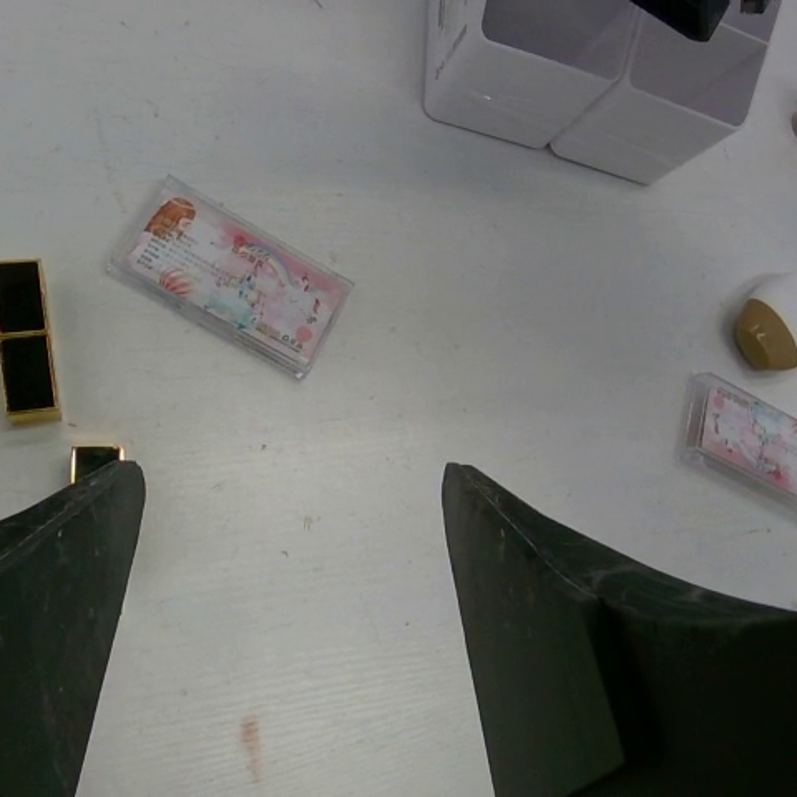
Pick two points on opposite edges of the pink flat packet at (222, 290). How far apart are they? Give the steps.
Actual size ≈ 6.1 cm
Endpoints: (202, 325), (259, 229)
Apparent size = √((259 - 202)² + (325 - 229)²) = 112 px
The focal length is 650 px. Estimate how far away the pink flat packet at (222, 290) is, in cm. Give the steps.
Depth = focal length · actual size / apparent size = 650 · 6.1 / 112 = 35.4 cm
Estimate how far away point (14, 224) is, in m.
0.33
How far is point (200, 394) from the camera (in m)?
0.34
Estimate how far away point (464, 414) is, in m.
0.38
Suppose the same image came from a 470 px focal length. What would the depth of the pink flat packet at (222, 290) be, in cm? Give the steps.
Depth = focal length · actual size / apparent size = 470 · 6.1 / 112 = 25.6 cm
